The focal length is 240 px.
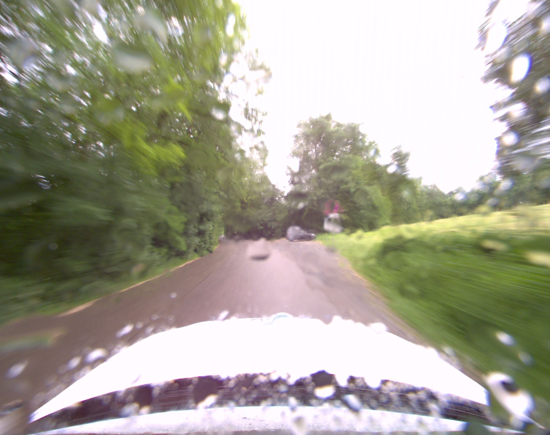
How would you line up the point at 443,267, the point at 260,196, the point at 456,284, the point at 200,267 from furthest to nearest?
the point at 260,196 → the point at 200,267 → the point at 443,267 → the point at 456,284

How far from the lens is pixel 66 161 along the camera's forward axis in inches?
222

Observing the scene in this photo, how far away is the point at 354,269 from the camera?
8724mm

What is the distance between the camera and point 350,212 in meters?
39.7

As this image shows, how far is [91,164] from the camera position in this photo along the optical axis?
654 centimetres

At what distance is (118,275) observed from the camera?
336 inches

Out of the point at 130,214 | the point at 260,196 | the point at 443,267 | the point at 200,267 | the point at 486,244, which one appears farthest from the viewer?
the point at 260,196

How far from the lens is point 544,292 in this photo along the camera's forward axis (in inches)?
134

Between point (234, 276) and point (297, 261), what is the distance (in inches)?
161

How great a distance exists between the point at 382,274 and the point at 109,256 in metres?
8.01

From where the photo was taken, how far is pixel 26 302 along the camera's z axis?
467cm

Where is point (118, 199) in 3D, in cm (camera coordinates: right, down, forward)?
(-404, -45, 600)

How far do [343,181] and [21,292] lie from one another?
3732cm

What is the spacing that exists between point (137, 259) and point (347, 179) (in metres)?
33.0

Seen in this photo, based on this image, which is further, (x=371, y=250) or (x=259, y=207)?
(x=259, y=207)

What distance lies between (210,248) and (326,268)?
12.9 m

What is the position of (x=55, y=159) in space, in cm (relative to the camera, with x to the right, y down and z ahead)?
(-521, -134, 551)

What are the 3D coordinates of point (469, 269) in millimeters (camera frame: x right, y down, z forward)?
(4385, 1175, 5511)

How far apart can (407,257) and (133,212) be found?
297 inches

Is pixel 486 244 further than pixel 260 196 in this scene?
No

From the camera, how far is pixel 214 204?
2019 centimetres

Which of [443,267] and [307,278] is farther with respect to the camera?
[307,278]

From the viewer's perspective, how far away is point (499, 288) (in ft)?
11.5
